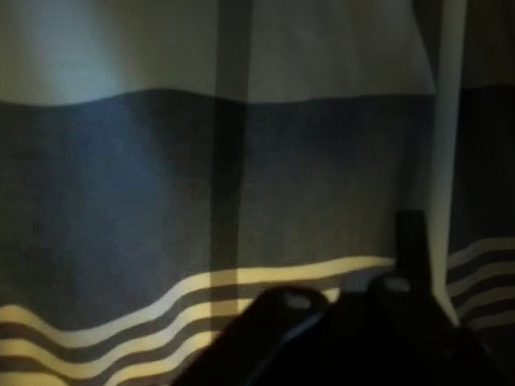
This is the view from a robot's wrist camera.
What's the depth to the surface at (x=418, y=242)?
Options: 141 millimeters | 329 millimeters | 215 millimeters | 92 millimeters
141 millimeters
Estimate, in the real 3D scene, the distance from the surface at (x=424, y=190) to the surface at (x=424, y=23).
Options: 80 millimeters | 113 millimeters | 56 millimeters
56 millimeters
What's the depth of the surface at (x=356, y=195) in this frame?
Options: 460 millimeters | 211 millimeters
211 millimeters
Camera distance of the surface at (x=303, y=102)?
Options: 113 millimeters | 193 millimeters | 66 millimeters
193 millimeters
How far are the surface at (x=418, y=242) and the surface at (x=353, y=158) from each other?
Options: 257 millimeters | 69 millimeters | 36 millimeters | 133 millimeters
69 millimeters
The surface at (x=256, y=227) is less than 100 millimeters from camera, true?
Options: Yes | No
No
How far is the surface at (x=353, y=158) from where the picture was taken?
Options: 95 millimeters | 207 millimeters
207 millimeters
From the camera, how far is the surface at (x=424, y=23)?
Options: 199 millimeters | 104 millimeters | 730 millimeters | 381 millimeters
199 millimeters
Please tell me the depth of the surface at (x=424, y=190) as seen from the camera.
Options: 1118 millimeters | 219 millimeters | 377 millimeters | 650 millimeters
219 millimeters
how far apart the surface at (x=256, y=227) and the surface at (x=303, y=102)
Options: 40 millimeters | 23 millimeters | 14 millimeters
40 millimeters
